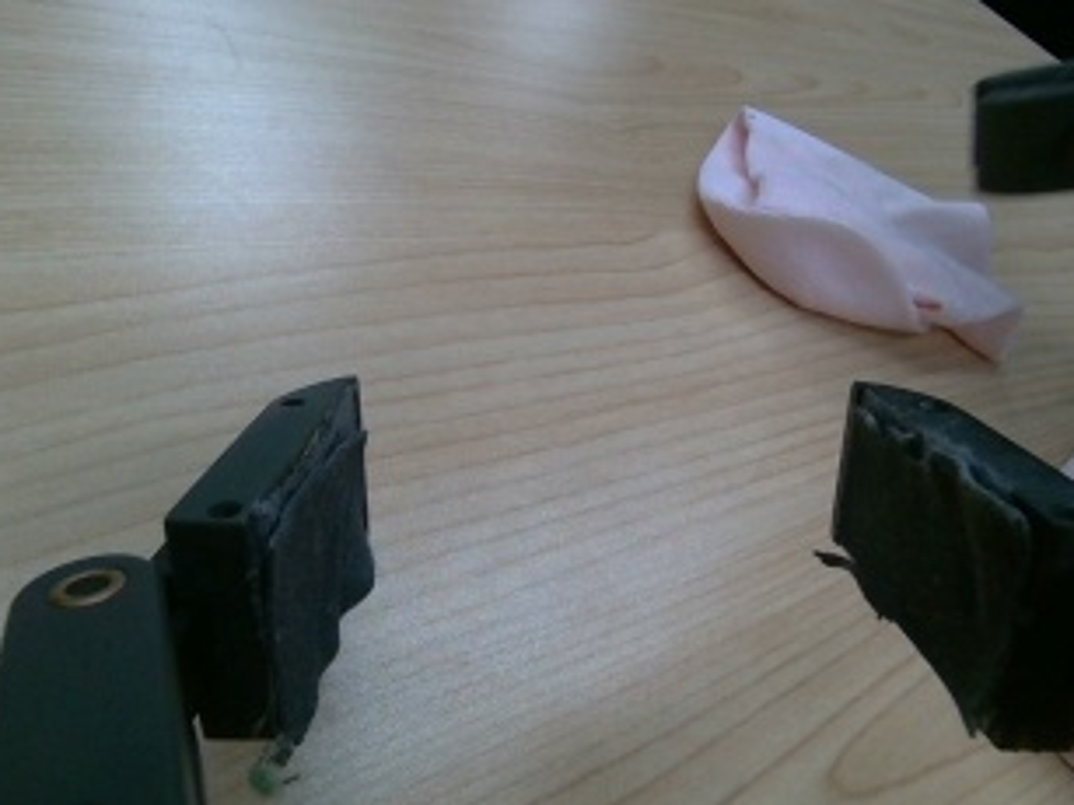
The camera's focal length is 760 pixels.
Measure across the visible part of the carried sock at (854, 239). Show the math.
Physical span ≈ 10.2 cm
Edges: (701, 174), (1016, 309)
Apparent span = √((1016 − 701)² + (309 − 174)²) = 343 px
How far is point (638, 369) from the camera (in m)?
0.17
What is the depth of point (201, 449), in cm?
11.6
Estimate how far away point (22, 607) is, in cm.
6.1
